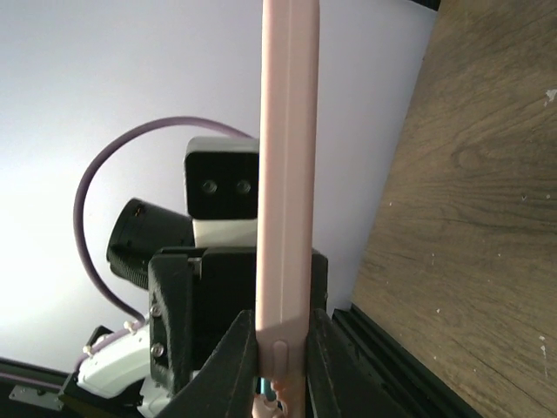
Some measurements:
For this image, determine the depth of the spot at pixel (502,345). Give it in centimeters. Roughly is fine. Number only.

32

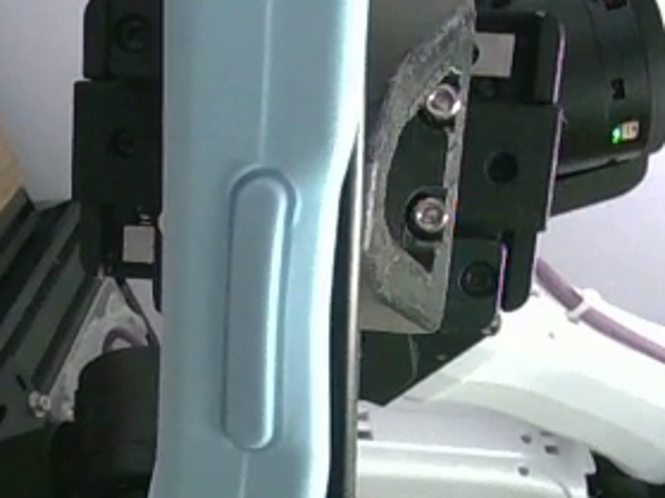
For this image, determine the depth of the spot at pixel (179,244). Give it in centimeters. Roughly is fine. Number only.

7

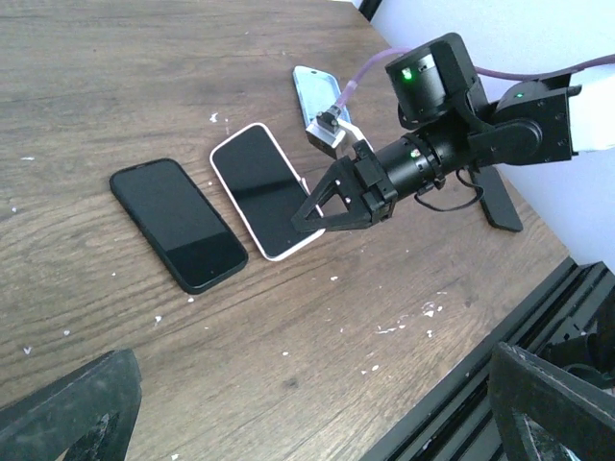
For this image, determine the depth of the spot at pixel (288,233). Give it in centimeters. Roughly is fine. Number only.

41

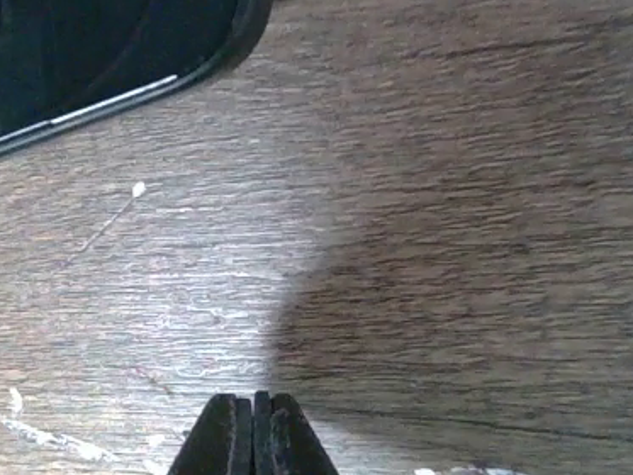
For this image, determine the depth of the spot at pixel (238,143). Give it in centimeters. Roughly is fine. Number only.

9

